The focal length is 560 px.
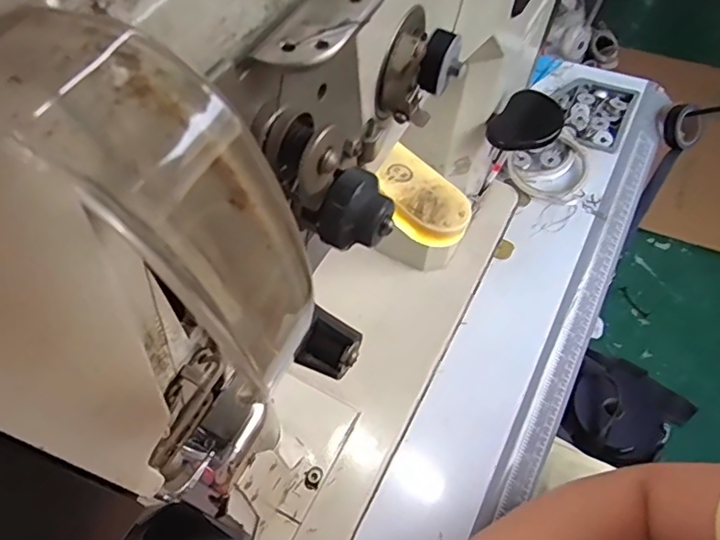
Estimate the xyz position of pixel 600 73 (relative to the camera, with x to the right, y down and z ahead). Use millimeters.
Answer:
(308, -251, 699)

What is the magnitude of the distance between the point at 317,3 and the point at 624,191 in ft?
1.901

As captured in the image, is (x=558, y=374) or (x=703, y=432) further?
(x=703, y=432)

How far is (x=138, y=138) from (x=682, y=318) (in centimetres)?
151.5

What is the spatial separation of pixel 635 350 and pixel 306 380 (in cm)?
108.4

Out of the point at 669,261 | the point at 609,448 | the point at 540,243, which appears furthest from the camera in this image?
the point at 669,261

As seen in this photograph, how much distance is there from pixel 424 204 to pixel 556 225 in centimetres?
38.4

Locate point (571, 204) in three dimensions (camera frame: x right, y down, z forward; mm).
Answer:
(230, -71, 596)

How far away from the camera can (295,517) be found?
43.7 cm

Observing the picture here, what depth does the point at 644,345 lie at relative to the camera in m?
1.310

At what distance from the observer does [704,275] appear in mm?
1366

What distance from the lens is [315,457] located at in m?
0.459

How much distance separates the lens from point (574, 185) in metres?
0.611

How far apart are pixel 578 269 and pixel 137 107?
1.814ft

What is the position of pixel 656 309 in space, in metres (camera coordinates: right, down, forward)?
(0.740, 0.099, 1.356)

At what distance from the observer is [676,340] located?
1306 mm

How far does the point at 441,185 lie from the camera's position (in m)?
0.258

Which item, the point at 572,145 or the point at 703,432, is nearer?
the point at 572,145

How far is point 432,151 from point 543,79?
37.8cm

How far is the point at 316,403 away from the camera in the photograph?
0.485 metres

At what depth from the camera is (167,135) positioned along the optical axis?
0.072 metres

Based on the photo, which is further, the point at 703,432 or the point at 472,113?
the point at 703,432

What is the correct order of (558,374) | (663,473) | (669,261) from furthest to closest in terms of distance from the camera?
1. (669,261)
2. (558,374)
3. (663,473)
